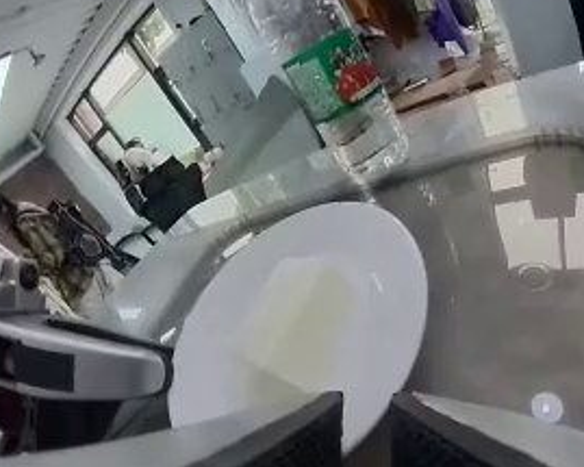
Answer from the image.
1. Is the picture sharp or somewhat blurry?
Somewhat blurry
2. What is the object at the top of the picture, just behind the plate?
A clear bottle
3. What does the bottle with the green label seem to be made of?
It seems to be made of clear plastic.
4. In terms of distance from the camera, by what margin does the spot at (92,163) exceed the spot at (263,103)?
9.2 ft
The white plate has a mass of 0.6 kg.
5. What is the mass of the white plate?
The white plate has a mass of 0.6 kg.
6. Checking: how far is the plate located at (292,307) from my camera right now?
0.6 ft
